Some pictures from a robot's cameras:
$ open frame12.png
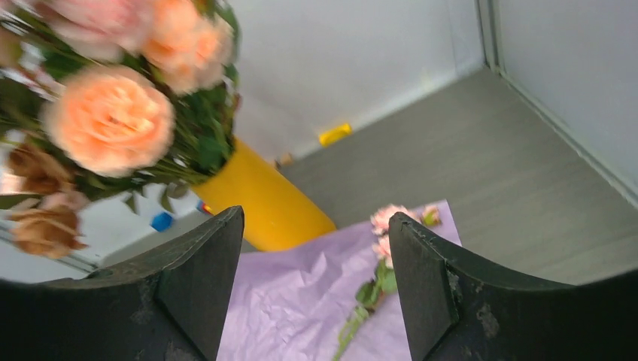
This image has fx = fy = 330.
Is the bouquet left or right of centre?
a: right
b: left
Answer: b
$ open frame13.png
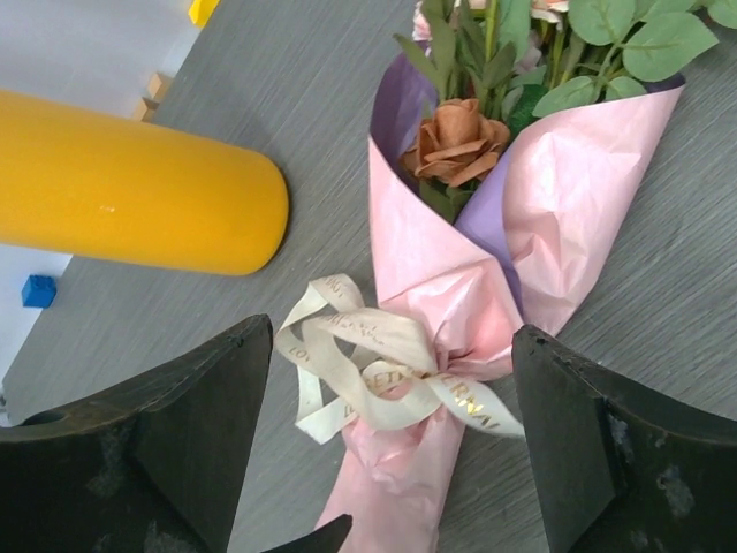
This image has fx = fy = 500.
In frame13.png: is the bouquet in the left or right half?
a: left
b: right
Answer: b
